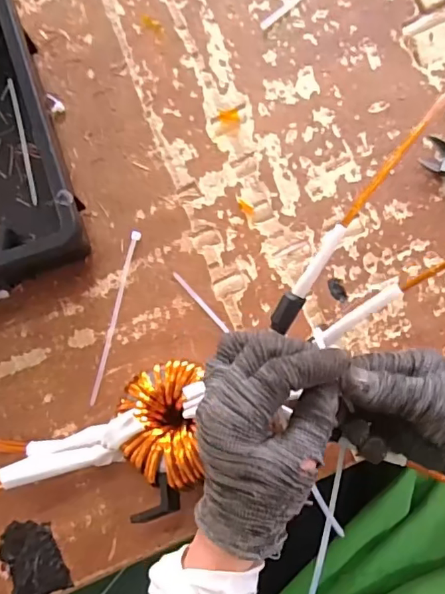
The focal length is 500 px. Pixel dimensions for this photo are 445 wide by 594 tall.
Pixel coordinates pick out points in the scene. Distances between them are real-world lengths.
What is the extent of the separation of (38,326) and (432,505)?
40.2cm

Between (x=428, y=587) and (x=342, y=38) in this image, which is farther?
(x=342, y=38)

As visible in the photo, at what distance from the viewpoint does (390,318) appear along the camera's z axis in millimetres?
387

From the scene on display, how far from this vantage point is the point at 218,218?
43.6cm

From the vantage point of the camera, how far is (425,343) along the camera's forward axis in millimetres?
377

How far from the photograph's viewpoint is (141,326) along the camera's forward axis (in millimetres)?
428

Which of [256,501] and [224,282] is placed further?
[224,282]

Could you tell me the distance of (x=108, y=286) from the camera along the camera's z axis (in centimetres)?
44.1

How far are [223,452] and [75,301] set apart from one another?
231 millimetres

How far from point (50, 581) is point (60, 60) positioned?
1.445 ft

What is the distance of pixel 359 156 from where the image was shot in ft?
1.395

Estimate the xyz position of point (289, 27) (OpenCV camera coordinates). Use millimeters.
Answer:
(60, -222, 464)

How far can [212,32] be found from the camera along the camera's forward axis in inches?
18.77

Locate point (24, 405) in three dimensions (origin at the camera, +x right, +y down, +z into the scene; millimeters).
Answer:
(-163, 93, 429)

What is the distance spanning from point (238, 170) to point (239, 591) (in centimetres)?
32.4

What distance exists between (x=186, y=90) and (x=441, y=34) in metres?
0.215

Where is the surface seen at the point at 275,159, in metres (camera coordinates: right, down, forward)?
(0.047, -0.110, 0.439)

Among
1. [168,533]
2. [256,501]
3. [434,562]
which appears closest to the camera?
[256,501]

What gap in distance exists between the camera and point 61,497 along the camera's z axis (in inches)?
15.83

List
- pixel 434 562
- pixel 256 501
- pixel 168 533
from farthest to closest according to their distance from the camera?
pixel 434 562 > pixel 168 533 > pixel 256 501

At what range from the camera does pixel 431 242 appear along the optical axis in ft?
1.299

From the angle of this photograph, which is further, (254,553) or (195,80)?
(195,80)

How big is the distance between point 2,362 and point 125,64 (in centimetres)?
27.6
